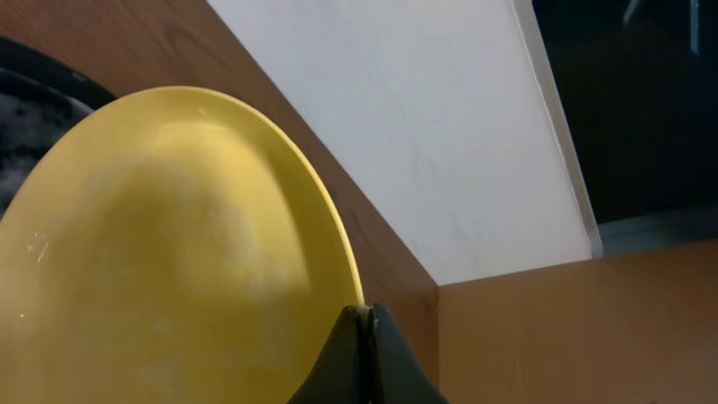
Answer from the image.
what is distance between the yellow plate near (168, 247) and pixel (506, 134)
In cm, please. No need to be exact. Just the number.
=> 59
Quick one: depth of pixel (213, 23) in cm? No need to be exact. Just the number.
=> 52
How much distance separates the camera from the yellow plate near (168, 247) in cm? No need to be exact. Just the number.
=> 14
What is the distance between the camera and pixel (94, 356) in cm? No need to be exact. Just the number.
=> 14
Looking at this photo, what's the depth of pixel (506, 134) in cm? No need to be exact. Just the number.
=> 61
